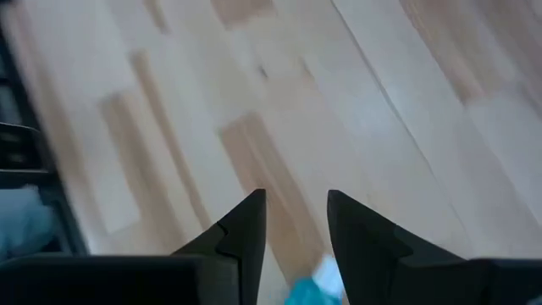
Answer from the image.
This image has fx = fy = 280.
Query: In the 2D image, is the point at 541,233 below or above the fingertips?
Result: below
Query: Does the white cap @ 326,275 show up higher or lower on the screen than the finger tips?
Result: lower
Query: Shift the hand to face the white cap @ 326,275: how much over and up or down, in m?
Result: 0.030 metres to the right / 0.100 metres down
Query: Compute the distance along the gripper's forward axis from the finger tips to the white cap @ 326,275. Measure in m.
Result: 0.062 metres
